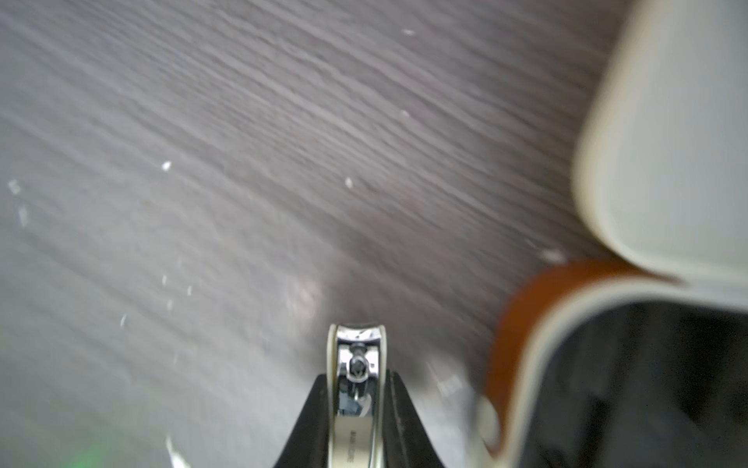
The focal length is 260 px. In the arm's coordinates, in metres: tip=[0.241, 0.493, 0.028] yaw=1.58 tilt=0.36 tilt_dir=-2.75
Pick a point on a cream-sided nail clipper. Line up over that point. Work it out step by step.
Cream-sided nail clipper: pixel (356, 360)
Where the gripper would land: (367, 384)
Gap right in the picture ≈ -0.001 m
Gap up in the picture ≈ 0.019 m
Picture right, in the arm's axes = (cos(yaw), sin(yaw)) = (cos(1.58), sin(1.58)) = (-0.009, 1.000)
Picture up, in the arm's axes = (-sin(yaw), cos(yaw)) = (-1.000, -0.009)
Move = gap right × picture right + gap up × picture up = -0.001 × (-0.009, 1.000) + 0.019 × (-1.000, -0.009) = (-0.019, -0.001) m
Target = tip + move = (0.241, 0.493) + (-0.019, -0.001) = (0.222, 0.492) m
Distance to move = √((-0.019)² + (-0.001)²) = 0.019 m
Lined up to begin with (within 0.02 m)? 0.019 < 0.02, so yes
